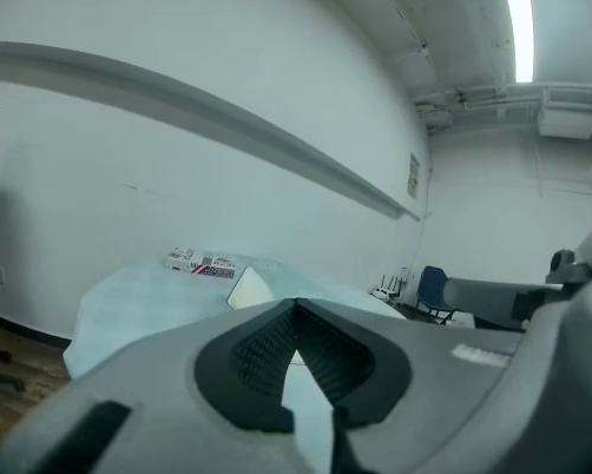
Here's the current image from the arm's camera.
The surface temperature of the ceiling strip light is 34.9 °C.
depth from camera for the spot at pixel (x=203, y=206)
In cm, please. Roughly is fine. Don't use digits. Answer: eighty-three centimetres
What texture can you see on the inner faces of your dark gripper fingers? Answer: The inner faces have a fine, ridged, grid-like texture.
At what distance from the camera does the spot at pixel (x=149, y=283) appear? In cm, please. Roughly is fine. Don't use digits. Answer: forty-one centimetres
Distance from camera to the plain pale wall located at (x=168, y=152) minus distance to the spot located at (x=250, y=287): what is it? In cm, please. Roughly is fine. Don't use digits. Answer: twenty-three centimetres
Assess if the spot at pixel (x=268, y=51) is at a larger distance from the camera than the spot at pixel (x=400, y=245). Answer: no
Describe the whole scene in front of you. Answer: I'm looking past my dark gripper fingers at a pale table against a plain white wall, with a printed box and a small pale object on it. Further back there is a chair near the far wall. Overhead there is a bright strip light, with pipes running along the ceiling.
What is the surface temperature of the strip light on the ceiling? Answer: The strip light's surface temperature is 34.9 °C.
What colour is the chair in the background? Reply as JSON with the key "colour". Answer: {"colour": "blue"}
